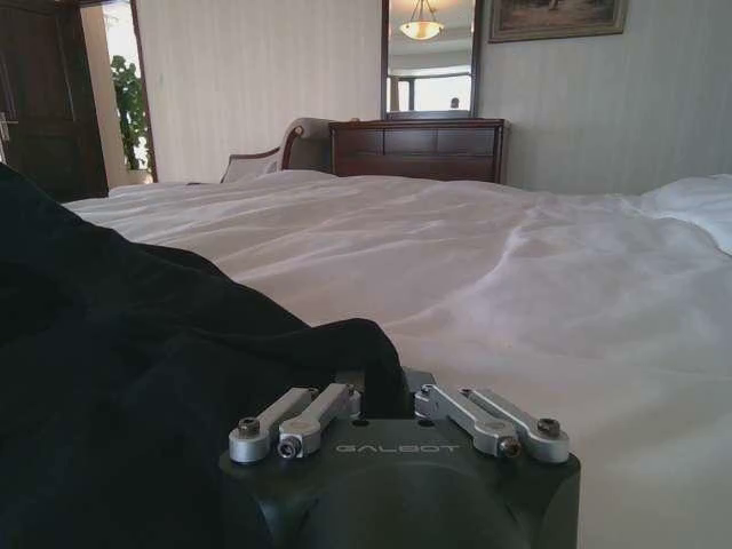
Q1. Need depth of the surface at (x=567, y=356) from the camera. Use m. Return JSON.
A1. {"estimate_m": 0.26}

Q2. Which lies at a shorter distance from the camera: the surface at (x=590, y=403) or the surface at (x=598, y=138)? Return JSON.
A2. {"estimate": "surface at (x=590, y=403)"}

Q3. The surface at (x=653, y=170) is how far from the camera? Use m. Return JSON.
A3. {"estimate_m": 2.81}

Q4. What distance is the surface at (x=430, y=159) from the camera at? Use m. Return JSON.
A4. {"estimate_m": 2.85}

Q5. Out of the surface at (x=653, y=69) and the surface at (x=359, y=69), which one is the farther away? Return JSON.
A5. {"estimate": "surface at (x=359, y=69)"}

